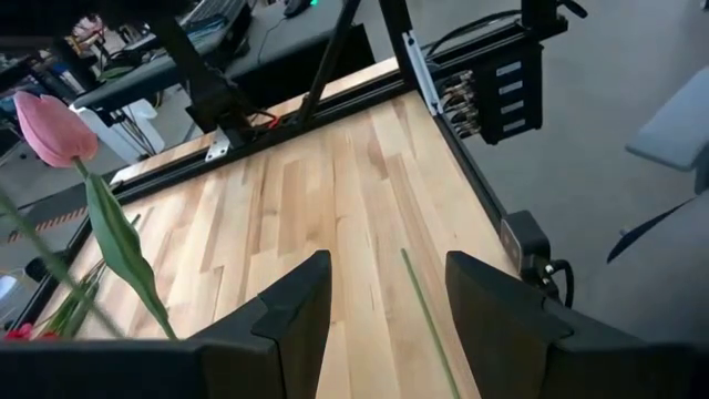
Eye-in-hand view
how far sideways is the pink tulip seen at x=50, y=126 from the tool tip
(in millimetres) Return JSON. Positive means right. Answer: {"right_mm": -200}
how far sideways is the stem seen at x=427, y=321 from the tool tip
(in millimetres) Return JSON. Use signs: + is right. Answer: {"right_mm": 57}
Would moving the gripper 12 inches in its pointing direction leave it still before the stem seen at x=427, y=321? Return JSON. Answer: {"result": false}
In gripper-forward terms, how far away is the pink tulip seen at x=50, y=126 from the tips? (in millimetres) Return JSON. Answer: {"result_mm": 124}
